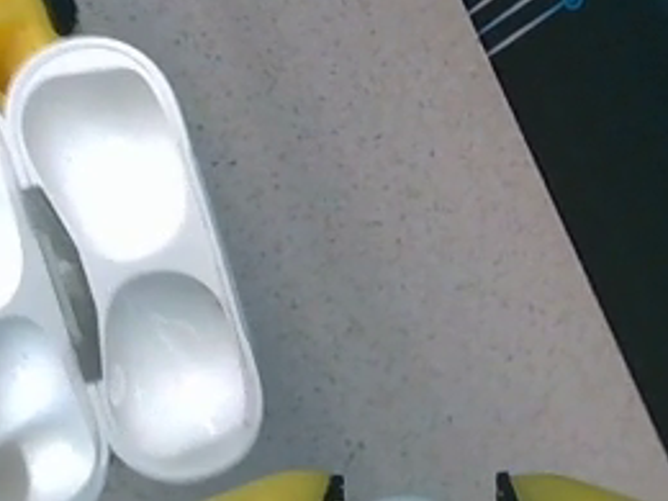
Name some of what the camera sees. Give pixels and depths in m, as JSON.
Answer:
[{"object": "charging case", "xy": [55, 291], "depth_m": 0.125}]

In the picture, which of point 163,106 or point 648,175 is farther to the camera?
point 648,175

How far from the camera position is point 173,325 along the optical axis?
0.438 feet

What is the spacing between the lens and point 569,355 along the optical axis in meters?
0.684

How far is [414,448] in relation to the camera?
575 millimetres

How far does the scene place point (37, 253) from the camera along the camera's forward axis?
0.121 m

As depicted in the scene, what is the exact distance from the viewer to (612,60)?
68.6 cm

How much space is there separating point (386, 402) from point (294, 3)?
26.2cm

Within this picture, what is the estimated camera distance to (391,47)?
692 mm

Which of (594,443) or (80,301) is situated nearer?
(80,301)

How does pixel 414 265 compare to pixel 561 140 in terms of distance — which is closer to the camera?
pixel 414 265

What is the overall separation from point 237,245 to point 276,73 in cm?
12.5

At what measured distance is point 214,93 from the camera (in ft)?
1.905

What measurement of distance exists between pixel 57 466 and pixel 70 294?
21mm

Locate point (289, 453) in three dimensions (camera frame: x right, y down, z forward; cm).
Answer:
(-2.2, 10.1, 52.5)

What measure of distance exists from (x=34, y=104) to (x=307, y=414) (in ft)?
1.411

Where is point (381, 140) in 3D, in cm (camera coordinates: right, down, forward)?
(3.1, -7.2, 65.2)

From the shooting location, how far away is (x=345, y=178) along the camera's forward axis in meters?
0.620
